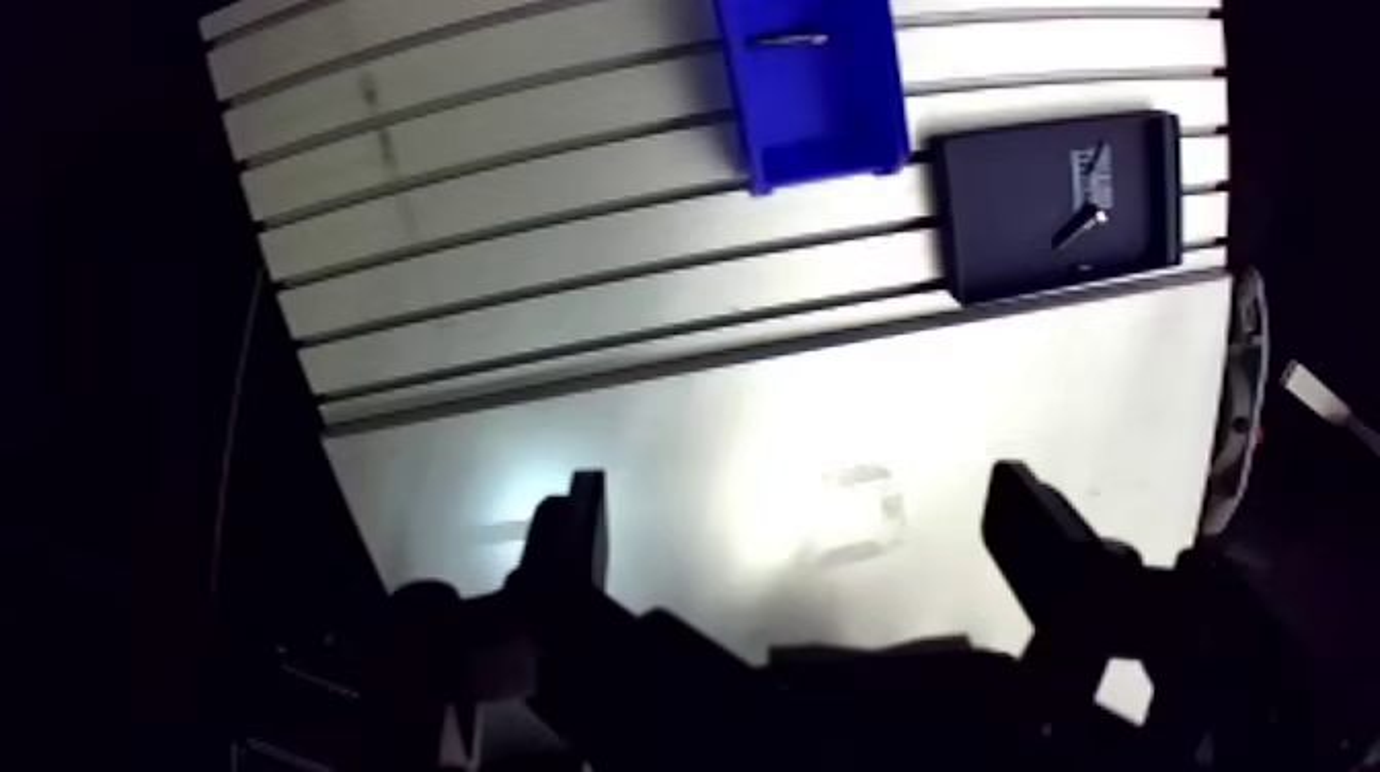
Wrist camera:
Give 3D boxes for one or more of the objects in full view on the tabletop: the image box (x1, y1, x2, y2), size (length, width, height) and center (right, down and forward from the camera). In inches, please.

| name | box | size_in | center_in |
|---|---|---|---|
| black tray | [934, 111, 1181, 304] | [8.5, 5.1, 1.0] | [11.3, -5.4, 21.3] |

